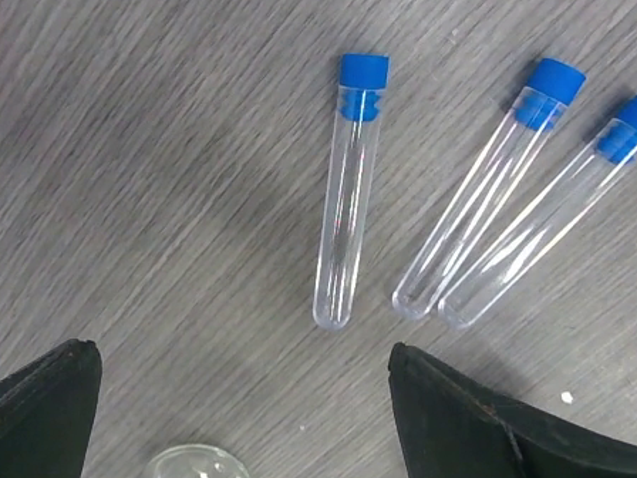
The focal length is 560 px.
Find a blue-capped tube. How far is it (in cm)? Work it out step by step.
Pixel: (512, 148)
Edges: (403, 315), (567, 64)
Apparent span = sqrt((567 - 403)**2 + (315 - 64)**2) = 300 px
Physical span ~ 8.7 cm
Depth = focal length * physical span / apparent span = 560 * 8.7 / 300 = 16.2 cm
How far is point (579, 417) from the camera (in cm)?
20.4
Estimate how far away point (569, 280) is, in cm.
18.1
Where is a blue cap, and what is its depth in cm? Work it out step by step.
Pixel: (363, 73)
Edges: (341, 69), (387, 74)
Apparent span = sqrt((387 - 341)**2 + (74 - 69)**2) = 46 px
Physical span ~ 1.2 cm
Depth = focal length * physical span / apparent span = 560 * 1.2 / 46 = 14.6 cm
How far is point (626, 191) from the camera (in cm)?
16.8
